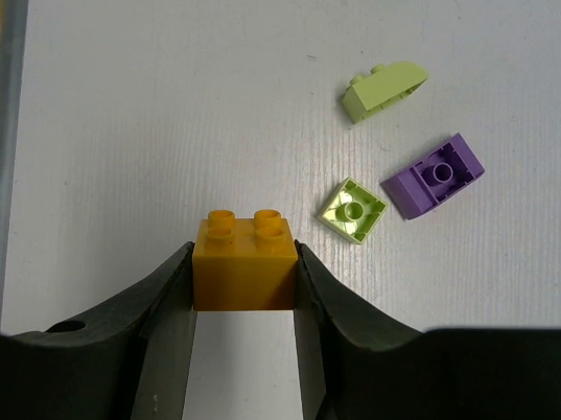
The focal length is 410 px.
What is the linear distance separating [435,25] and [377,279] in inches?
7.43

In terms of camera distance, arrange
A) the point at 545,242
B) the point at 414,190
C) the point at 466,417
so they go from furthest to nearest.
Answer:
the point at 545,242 → the point at 414,190 → the point at 466,417

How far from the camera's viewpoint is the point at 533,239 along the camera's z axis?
0.293 metres

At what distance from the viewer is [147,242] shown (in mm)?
274

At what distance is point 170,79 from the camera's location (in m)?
0.283

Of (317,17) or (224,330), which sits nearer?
(224,330)

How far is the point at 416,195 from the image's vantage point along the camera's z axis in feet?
0.887

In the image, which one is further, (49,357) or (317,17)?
(317,17)

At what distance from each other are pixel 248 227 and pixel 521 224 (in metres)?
0.236

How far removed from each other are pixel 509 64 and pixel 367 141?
0.122m

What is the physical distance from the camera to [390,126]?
0.292 metres

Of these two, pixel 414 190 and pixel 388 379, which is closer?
pixel 388 379

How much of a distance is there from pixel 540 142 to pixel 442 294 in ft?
0.431

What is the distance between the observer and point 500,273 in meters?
0.289

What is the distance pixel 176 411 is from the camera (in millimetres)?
104

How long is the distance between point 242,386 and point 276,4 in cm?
26.7

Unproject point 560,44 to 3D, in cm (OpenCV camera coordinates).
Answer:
(20.6, -12.2, 30.5)

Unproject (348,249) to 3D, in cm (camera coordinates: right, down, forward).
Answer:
(4.6, 2.7, 28.3)

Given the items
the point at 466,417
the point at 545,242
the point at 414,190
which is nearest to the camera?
the point at 466,417

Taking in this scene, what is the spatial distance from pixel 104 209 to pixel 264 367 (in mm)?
152

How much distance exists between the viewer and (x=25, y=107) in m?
0.275

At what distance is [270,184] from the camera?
28.3cm

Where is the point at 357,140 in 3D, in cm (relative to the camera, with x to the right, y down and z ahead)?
(5.4, -4.9, 28.9)
